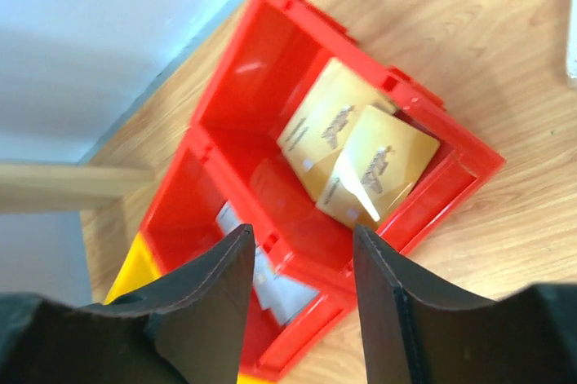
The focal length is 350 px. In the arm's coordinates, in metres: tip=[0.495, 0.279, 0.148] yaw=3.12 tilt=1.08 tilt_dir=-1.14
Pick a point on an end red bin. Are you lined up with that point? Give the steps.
End red bin: pixel (237, 90)
Going straight down, the gripper lands at: (409, 224)
Gap right in the image ≈ -0.106 m
Gap up in the image ≈ 0.102 m
Image right, in the arm's axes = (cos(yaw), sin(yaw)) = (cos(3.12), sin(3.12)) = (-1.000, 0.022)
Image up, in the arm's axes = (-sin(yaw), cos(yaw)) = (-0.022, -1.000)
Move = gap right · image right + gap up · image up = -0.106 · (-1.000, 0.022) + 0.102 · (-0.022, -1.000) = (0.104, -0.104) m
Goal = tip + move = (0.495, 0.279) + (0.104, -0.104) = (0.599, 0.175) m
Distance to move = √(0.104² + (-0.104)²) = 0.147 m
Lined up (within 0.02 m)? 0.147 ≥ 0.02, so no
